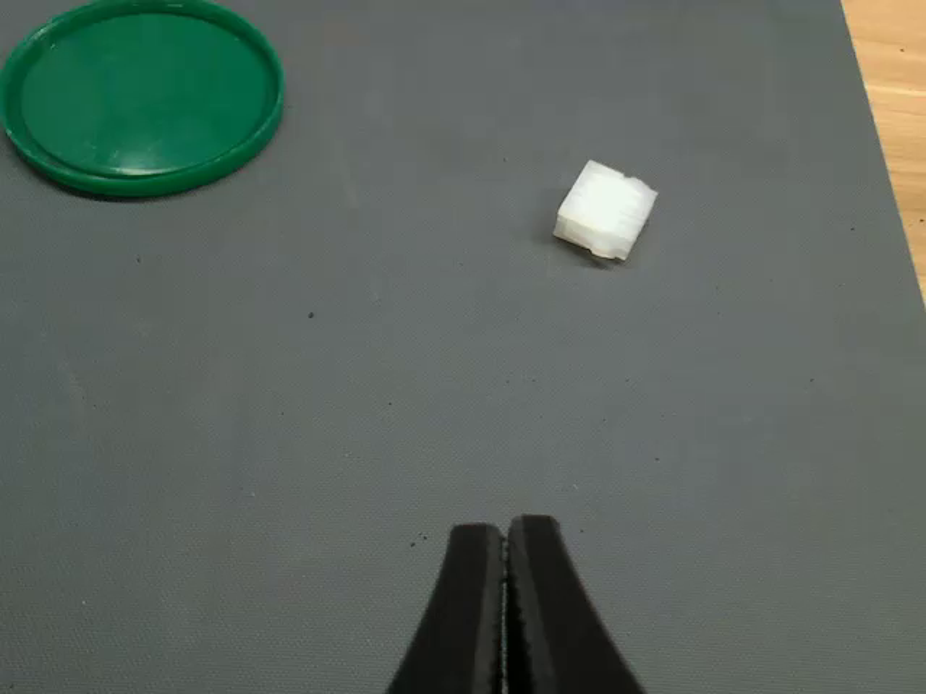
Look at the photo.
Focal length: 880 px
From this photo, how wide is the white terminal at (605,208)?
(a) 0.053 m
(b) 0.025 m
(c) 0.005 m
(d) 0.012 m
(b)

